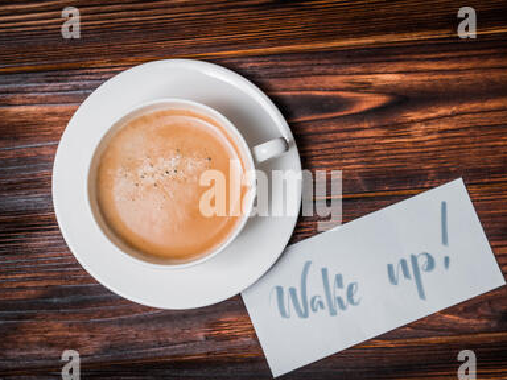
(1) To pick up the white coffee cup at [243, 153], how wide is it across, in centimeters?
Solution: Just about 9.3 cm.
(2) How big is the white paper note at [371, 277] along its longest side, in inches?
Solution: around 6.2 in
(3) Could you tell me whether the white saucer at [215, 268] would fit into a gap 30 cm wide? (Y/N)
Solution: Y
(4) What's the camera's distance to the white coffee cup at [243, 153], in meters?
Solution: That's 0.380 m.
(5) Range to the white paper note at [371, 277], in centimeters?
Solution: The camera is 43.1 cm from the white paper note at [371, 277].
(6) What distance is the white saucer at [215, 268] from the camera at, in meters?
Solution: It's roughly 0.409 m from the lens.
